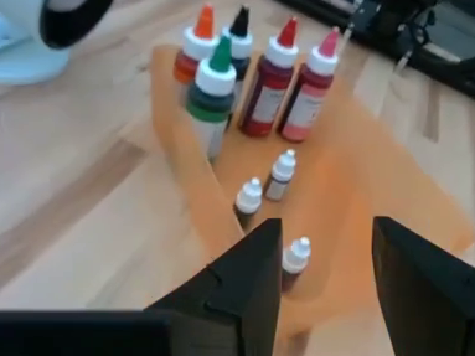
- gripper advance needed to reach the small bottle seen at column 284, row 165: 22.0 cm
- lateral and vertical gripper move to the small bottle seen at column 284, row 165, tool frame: Left by 1.9 cm / down by 5.8 cm
